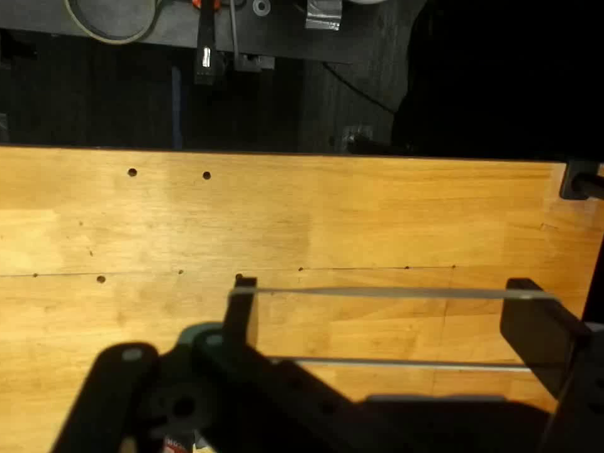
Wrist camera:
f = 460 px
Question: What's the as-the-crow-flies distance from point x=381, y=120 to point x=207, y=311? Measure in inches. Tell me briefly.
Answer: Taking depth into account, point x=381, y=120 and point x=207, y=311 are 36.8 inches apart.

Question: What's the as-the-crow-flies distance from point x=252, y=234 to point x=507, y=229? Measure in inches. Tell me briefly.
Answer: Taking depth into account, point x=252, y=234 and point x=507, y=229 are 13.5 inches apart.

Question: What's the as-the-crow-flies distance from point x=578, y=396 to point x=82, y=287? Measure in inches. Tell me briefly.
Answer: Taking depth into account, point x=578, y=396 and point x=82, y=287 are 21.3 inches apart.

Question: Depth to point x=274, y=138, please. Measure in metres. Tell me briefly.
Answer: Point x=274, y=138 lies at roughly 1.299 metres from the camera.

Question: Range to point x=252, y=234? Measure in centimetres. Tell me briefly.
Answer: Point x=252, y=234 has a depth from the camera of 55.5 centimetres.

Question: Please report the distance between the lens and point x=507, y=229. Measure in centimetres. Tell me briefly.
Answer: The range from the camera to point x=507, y=229 is 62.4 centimetres.

